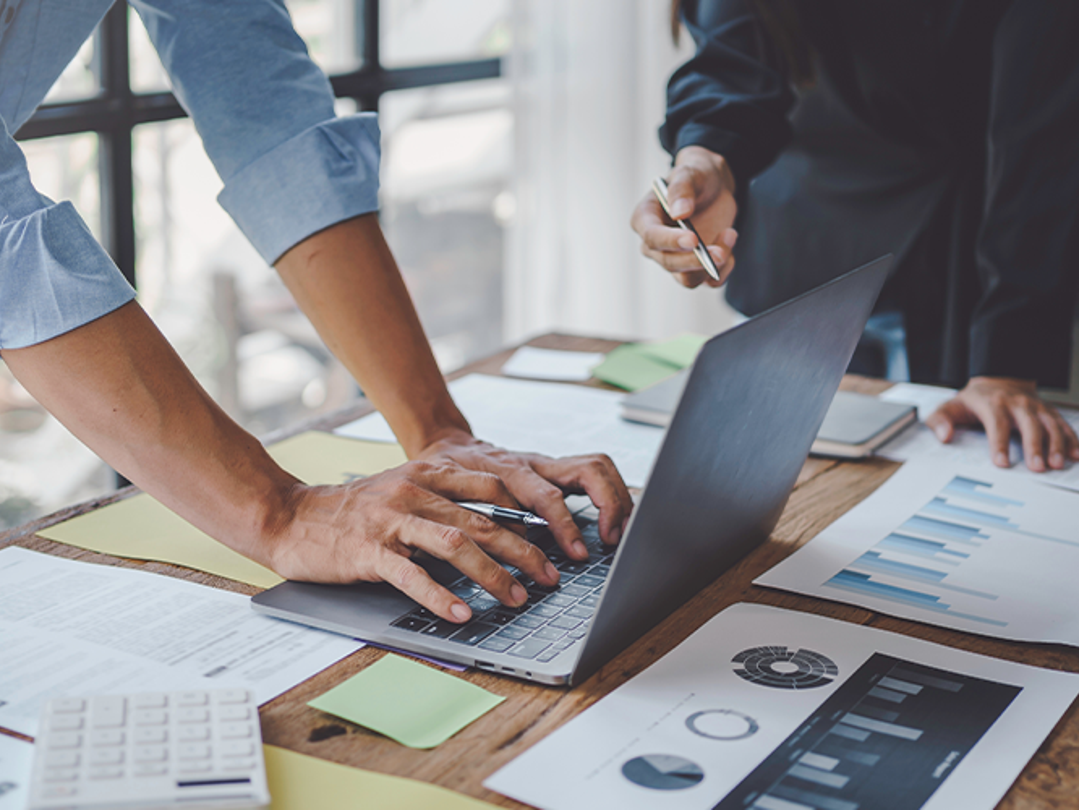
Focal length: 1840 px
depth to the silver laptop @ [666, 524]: 1.03 m
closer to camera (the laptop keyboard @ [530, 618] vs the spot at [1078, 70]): the laptop keyboard @ [530, 618]
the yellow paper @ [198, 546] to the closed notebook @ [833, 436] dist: 0.52 m
